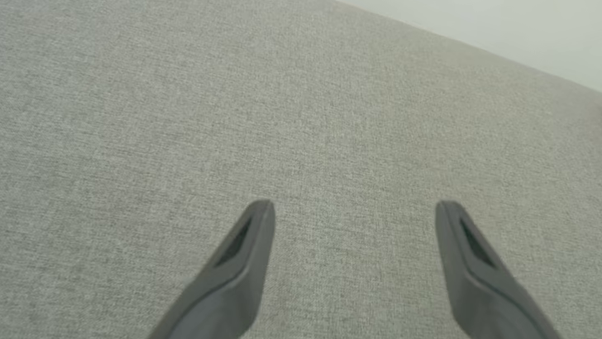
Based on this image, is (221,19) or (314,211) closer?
(314,211)

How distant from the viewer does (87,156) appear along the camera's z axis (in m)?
0.207

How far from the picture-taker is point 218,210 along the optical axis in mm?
206

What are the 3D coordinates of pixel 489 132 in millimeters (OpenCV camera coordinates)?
(149, -30, 308)

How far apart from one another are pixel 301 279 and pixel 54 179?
0.123 meters

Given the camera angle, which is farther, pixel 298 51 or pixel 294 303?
pixel 298 51

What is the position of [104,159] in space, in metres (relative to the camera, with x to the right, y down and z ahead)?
(-0.097, -0.005, 0.209)

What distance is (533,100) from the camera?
14.54 inches

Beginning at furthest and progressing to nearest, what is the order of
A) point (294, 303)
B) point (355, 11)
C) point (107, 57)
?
1. point (355, 11)
2. point (107, 57)
3. point (294, 303)

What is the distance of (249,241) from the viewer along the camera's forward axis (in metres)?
0.089

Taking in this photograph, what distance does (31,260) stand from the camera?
0.560ft

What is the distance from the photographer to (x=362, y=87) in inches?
11.94

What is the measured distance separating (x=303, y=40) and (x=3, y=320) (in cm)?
25.8

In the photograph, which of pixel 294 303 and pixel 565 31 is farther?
pixel 565 31

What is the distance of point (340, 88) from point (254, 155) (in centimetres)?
9.6

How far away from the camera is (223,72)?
27.2 cm

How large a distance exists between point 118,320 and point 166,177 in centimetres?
7.3

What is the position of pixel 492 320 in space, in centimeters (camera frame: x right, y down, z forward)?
(3.5, 2.8, 6.9)

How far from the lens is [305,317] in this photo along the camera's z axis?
18.2cm

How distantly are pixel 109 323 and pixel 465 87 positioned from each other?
1.045 feet

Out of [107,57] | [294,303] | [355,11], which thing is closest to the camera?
[294,303]

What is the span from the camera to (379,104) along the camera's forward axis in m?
0.294

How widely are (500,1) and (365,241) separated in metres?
0.445
